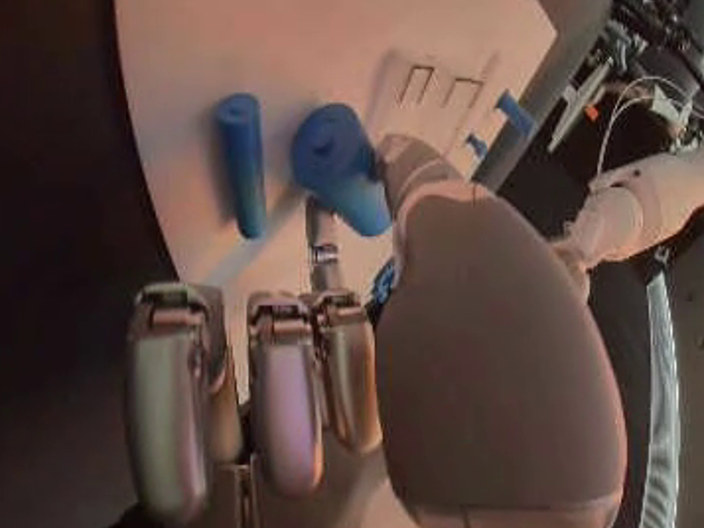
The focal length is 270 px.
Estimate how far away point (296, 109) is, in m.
0.100
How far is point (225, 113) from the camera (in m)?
0.070
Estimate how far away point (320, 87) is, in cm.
10.1
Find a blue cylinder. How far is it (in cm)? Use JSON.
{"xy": [243, 160], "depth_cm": 7.9}
